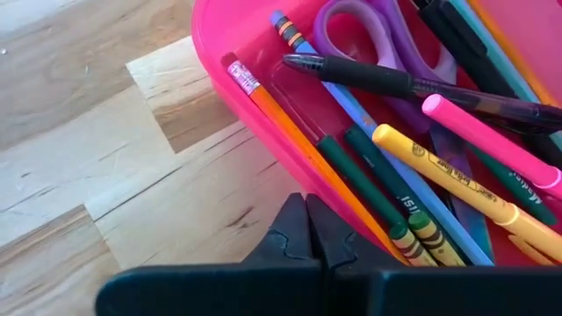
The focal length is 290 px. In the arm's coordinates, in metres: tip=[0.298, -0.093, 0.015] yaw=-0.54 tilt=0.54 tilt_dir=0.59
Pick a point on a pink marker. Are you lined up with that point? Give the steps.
Pink marker: pixel (487, 140)
Where the gripper would land: (295, 208)
Gap right in the image ≈ 0.064 m
Gap up in the image ≈ 0.026 m
Image right, in the arm's axes = (cos(yaw), sin(yaw)) = (cos(-0.54), sin(-0.54)) = (0.858, -0.514)
Image up, in the arm's axes = (-sin(yaw), cos(yaw)) = (0.514, 0.858)
Move = gap right · image right + gap up · image up = 0.064 · (0.858, -0.514) + 0.026 · (0.514, 0.858) = (0.068, -0.011) m
Target = tip + move = (0.298, -0.093) + (0.068, -0.011) = (0.366, -0.104) m
Length of the move = √(0.068² + (-0.011)²) = 0.069 m
Lined up (within 0.02 m)? 0.069 ≥ 0.02, so no
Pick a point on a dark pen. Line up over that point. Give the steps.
Dark pen: pixel (396, 83)
Where the gripper would land: (295, 208)
Gap right in the image ≈ 0.033 m
Gap up in the image ≈ 0.049 m
Image right, in the arm's axes = (cos(yaw), sin(yaw)) = (cos(-0.54), sin(-0.54)) = (0.858, -0.514)
Image up, in the arm's axes = (-sin(yaw), cos(yaw)) = (0.514, 0.858)
Move = gap right · image right + gap up · image up = 0.033 · (0.858, -0.514) + 0.049 · (0.514, 0.858) = (0.054, 0.025) m
Target = tip + move = (0.298, -0.093) + (0.054, 0.025) = (0.352, -0.068) m
Length of the move = √(0.054² + 0.025²) = 0.060 m
Lined up before moving (within 0.02 m)? 0.060 ≥ 0.02, so no
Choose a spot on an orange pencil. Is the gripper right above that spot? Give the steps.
Orange pencil: pixel (299, 144)
Where the gripper would land: (295, 208)
Gap right in the image ≈ -0.005 m
Gap up in the image ≈ 0.025 m
Image right, in the arm's axes = (cos(yaw), sin(yaw)) = (cos(-0.54), sin(-0.54)) = (0.858, -0.514)
Image up, in the arm's axes = (-sin(yaw), cos(yaw)) = (0.514, 0.858)
Move = gap right · image right + gap up · image up = -0.005 · (0.858, -0.514) + 0.025 · (0.514, 0.858) = (0.009, 0.024) m
Target = tip + move = (0.298, -0.093) + (0.009, 0.024) = (0.307, -0.069) m
Length of the move = √(0.009² + 0.024²) = 0.026 m
Lined up (within 0.02 m)? 0.026 ≥ 0.02, so no
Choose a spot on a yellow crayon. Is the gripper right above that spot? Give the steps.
Yellow crayon: pixel (448, 175)
Where the gripper would land: (295, 208)
Gap right in the image ≈ 0.050 m
Gap up in the image ≈ 0.012 m
Image right, in the arm's axes = (cos(yaw), sin(yaw)) = (cos(-0.54), sin(-0.54)) = (0.858, -0.514)
Image up, in the arm's axes = (-sin(yaw), cos(yaw)) = (0.514, 0.858)
Move = gap right · image right + gap up · image up = 0.050 · (0.858, -0.514) + 0.012 · (0.514, 0.858) = (0.049, -0.015) m
Target = tip + move = (0.298, -0.093) + (0.049, -0.015) = (0.347, -0.108) m
Length of the move = √(0.049² + (-0.015)²) = 0.051 m
Lined up (within 0.02 m)? 0.051 ≥ 0.02, so no
